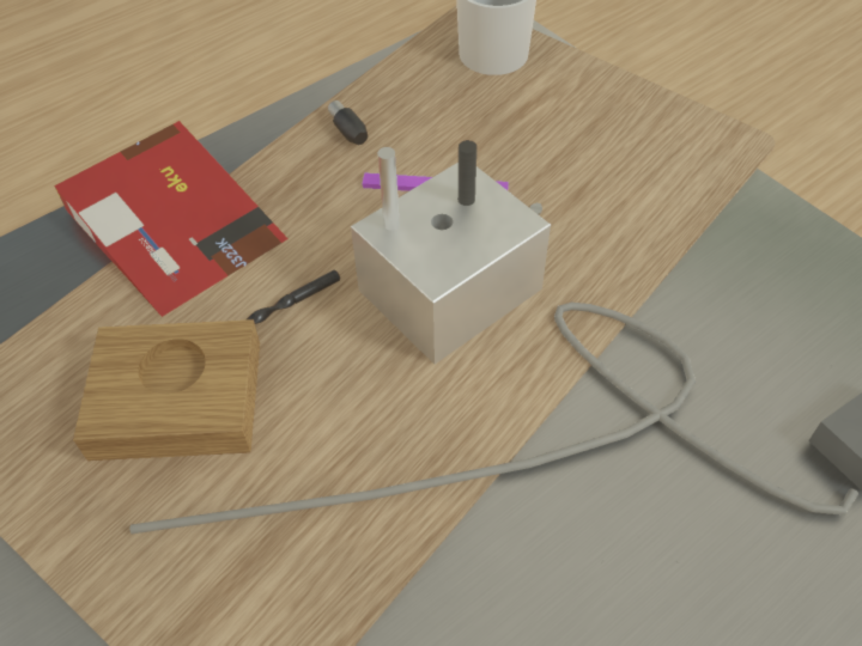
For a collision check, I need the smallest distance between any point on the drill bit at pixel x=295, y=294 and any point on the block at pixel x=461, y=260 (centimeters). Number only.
1.2
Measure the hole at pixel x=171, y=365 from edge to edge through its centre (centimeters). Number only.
3.3
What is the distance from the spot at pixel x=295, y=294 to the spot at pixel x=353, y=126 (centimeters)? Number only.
13.3
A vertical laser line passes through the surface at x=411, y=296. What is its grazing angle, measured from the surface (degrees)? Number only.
0
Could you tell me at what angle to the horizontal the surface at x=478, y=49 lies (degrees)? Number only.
87
